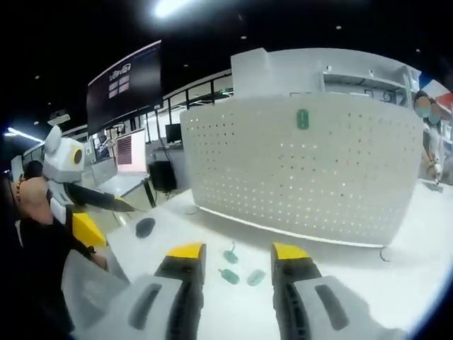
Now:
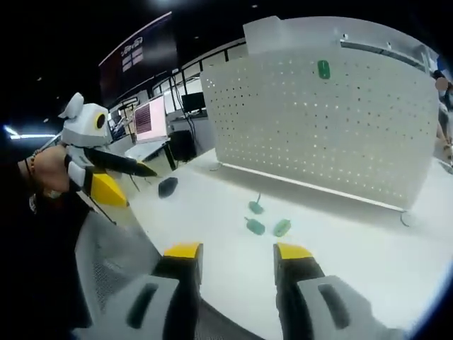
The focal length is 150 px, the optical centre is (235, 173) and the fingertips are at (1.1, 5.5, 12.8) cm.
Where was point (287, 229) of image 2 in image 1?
[261, 279]
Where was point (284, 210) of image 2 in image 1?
[259, 259]
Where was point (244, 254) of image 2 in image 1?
[219, 302]
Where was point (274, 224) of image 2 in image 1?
[249, 274]
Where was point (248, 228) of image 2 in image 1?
[223, 277]
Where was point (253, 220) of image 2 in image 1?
[227, 269]
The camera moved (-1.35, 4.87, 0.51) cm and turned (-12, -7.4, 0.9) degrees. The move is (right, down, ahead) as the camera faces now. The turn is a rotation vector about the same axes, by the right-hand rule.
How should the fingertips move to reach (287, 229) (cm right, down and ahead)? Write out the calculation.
In image 1: (261, 279)
Lens distortion: too large to triangulate
Depth by eye ≈ 29.0 cm
Right of the camera ≈ 11.0 cm
Down from the camera ≈ 11.9 cm
From the fingertips = (right, down, depth) - fingertips = (11.0, 11.9, 29.0) - (1.1, 5.5, 12.8) = (9.9, 6.4, 16.2) cm
If I closed now, would that point be between the fingertips? no
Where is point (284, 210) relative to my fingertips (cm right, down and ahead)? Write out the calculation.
In image 1: (259, 259)
Lens distortion: too large to triangulate
Depth by eye ≈ 34.5 cm
Right of the camera ≈ 12.0 cm
Down from the camera ≈ 8.8 cm
From the fingertips = (right, down, depth) - fingertips = (12.0, 8.8, 34.5) - (1.1, 5.5, 12.8) = (10.9, 3.3, 21.7) cm
If I closed now, would that point be between the fingertips? no
